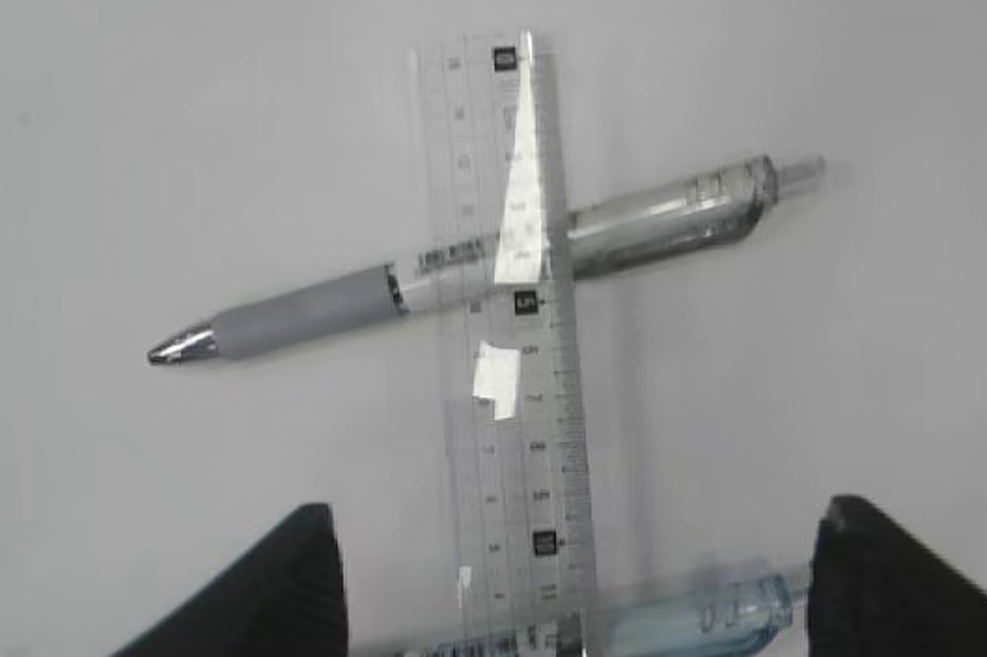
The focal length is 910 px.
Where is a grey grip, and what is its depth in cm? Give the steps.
Location: (359, 299)
Opposite edges: (216, 338), (393, 290)
Apparent span = sqrt((393 - 216)**2 + (338 - 290)**2) = 183 px
Physical span ~ 3.9 cm
Depth = focal length * physical span / apparent span = 910 * 3.9 / 183 = 19.4 cm
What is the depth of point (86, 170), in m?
0.206
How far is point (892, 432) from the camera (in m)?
0.203
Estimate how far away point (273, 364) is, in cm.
20.5
